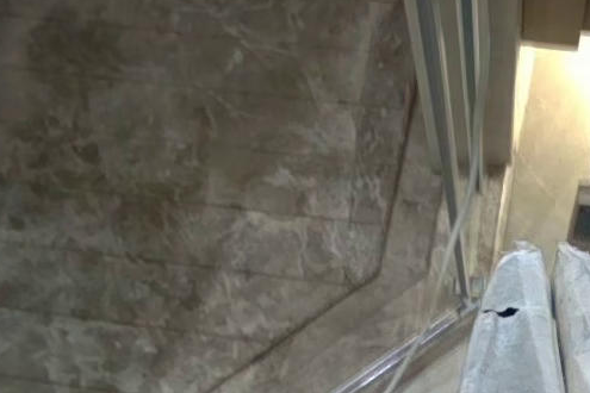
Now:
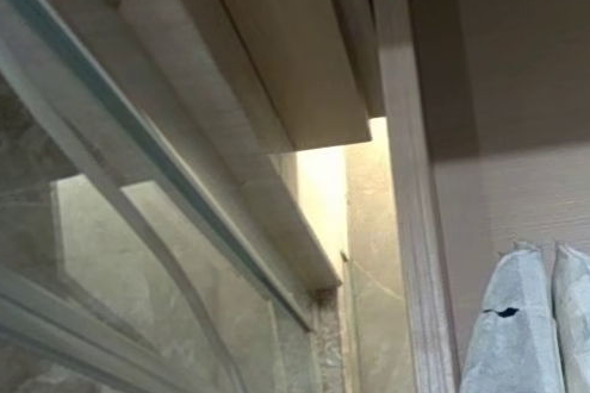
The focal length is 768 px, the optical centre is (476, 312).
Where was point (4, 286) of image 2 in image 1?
[437, 20]
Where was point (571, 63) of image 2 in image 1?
out of view
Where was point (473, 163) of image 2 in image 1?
out of view
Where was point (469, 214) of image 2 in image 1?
out of view
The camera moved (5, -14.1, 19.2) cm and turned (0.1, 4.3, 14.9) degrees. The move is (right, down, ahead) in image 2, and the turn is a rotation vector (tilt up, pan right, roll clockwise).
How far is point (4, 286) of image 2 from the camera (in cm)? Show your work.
Same point in image 1: (437, 20)
Lens distortion: small
Corrected for the turn = (437, 20) rotated by (-0.1, -4.3, -14.9) degrees = (305, 46)
Shift in x = 305 − 4 = 301 px
Pixels from centre = 305 − 476 = -171 px
Depth = (focal length × move right − pixels from centre × move ahead) / shift = (768 × 5 − (-171) × 19.2) / 301 = (3840 − (-3283.2)) / 301 = 7123.2 / 301 = 23.7 cm
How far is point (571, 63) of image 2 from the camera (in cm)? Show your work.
Same point in image 1: out of view, so can't triangulate
Depth by eye ≈ 53.0 cm
